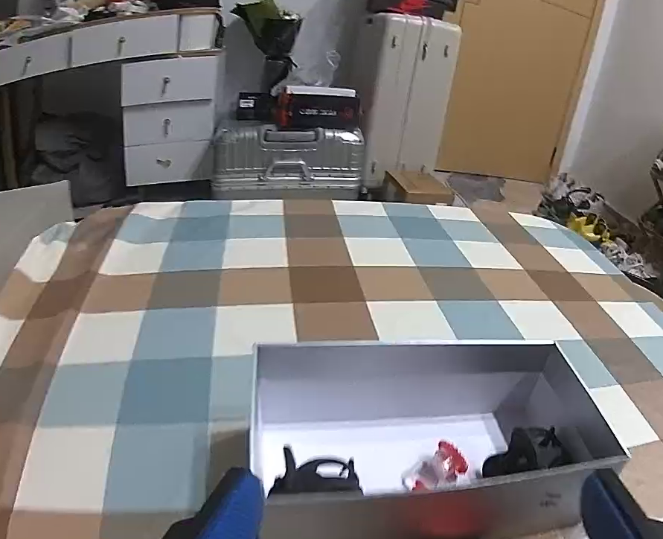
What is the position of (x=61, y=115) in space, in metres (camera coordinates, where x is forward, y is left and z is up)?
(1.636, 1.170, 0.697)

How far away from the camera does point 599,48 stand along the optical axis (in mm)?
1955

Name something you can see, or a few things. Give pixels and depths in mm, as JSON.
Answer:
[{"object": "checked desk", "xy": [138, 383], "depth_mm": 295}, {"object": "open grey box", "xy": [421, 510], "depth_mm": 171}]

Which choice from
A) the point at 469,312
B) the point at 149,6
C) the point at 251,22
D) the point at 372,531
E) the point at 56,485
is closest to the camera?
the point at 372,531

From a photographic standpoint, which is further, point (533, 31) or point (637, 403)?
point (533, 31)

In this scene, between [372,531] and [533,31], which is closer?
[372,531]

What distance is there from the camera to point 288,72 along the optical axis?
1.717 meters

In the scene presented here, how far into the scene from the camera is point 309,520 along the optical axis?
0.543ft

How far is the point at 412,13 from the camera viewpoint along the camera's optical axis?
4.934ft

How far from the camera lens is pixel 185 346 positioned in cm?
33.3

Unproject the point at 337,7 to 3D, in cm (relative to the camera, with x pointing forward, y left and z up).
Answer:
(180.0, 3.1, 116.5)

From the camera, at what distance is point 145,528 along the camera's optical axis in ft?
0.658

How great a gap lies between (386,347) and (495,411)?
10.2 cm

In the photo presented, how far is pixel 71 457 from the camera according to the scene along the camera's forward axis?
23.5 cm

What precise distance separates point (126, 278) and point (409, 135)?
4.576 ft

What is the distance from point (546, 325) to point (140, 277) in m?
0.386

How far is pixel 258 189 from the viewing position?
4.683 ft

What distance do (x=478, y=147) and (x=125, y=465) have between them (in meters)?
2.303
